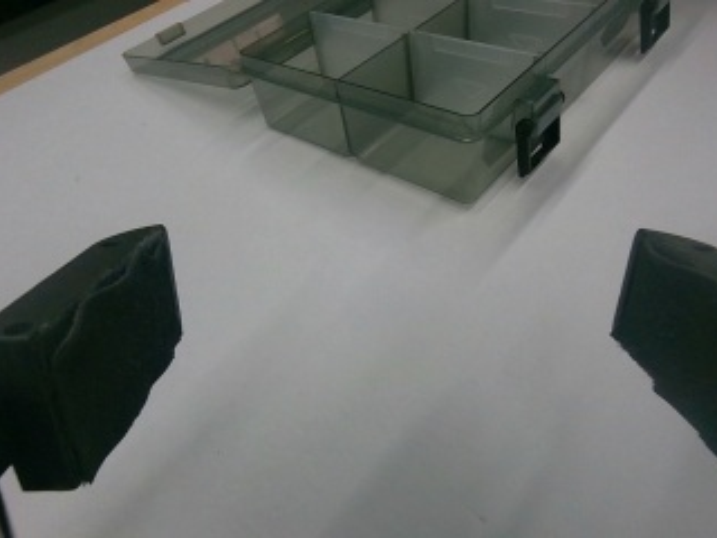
Query: I need the actual distance from the point at (612, 404) to the point at (697, 462), not the on-screen one.
Result: I'd say 0.023 m.
Query: How far does the camera sit from the point at (395, 133)?
Result: Estimated at 0.195 m.
Query: Need depth of the point at (612, 404) from the camera.
Result: It's about 0.136 m away.
Query: What's the distance between the point at (299, 214) and the point at (509, 279)?
Result: About 0.092 m apart.
Query: Can you see whether the point at (509, 279) or the point at (299, 214) is farther from the camera?
Result: That would be the point at (299, 214).
